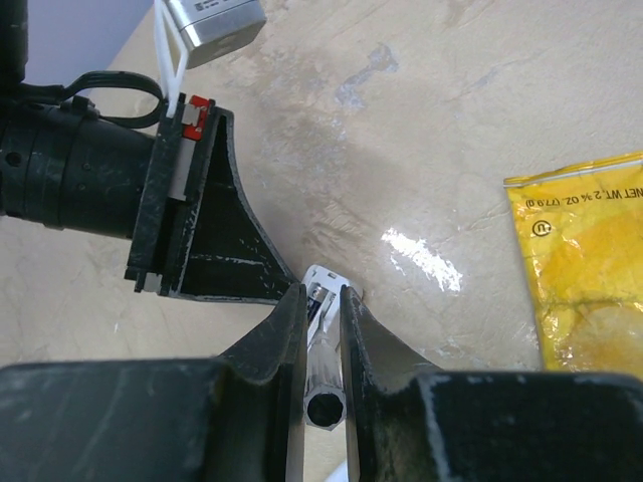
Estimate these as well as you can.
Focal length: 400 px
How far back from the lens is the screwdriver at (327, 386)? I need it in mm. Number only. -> 106
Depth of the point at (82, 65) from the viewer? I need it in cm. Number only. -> 48.9
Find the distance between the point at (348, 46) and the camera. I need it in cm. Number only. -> 32.2
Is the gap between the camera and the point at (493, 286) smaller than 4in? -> no
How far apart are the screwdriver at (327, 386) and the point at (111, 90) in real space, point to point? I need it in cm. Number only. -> 49.6
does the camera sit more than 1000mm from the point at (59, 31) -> no
